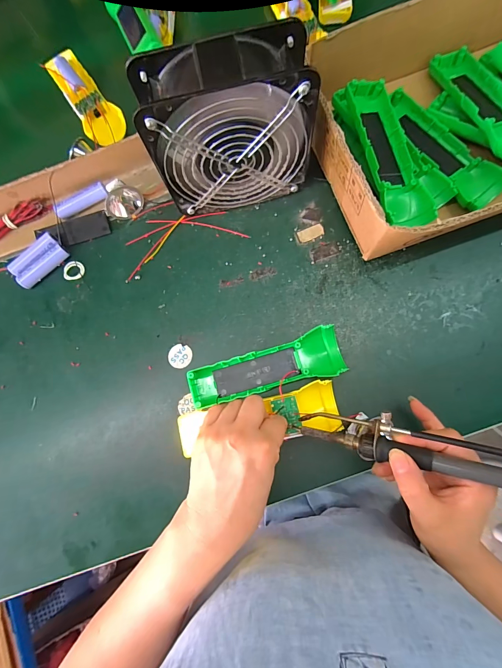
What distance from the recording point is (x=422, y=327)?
0.337 meters

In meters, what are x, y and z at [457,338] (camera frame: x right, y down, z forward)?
(0.218, 0.005, 0.332)

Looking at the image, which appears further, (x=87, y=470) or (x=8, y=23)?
(x=8, y=23)

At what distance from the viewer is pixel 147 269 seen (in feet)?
1.240

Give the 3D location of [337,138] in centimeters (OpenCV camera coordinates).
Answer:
(8.1, -18.3, 29.4)

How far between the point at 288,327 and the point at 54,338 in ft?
0.902

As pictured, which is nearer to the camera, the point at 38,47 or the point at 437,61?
the point at 437,61

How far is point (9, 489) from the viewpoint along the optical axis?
34.7 cm

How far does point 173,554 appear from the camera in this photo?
22.9 cm

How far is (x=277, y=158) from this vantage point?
308mm

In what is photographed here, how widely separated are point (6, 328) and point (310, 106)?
0.410m

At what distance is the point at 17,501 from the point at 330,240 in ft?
1.486

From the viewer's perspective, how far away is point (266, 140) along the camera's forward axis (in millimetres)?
283

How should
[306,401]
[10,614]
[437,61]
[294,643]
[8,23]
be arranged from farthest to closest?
[8,23]
[10,614]
[437,61]
[306,401]
[294,643]

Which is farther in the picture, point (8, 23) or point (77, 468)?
point (8, 23)

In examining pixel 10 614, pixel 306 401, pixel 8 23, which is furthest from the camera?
pixel 8 23

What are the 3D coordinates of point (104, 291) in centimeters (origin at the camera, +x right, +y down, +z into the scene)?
(-17.5, -5.2, 37.7)

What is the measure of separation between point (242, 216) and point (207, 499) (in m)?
0.304

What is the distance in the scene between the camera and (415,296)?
34.3 centimetres

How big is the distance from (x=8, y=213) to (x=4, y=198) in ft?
0.068

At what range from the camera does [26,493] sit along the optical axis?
1.125 ft

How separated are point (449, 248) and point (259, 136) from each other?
0.238 meters

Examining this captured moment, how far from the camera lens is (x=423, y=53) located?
366 millimetres
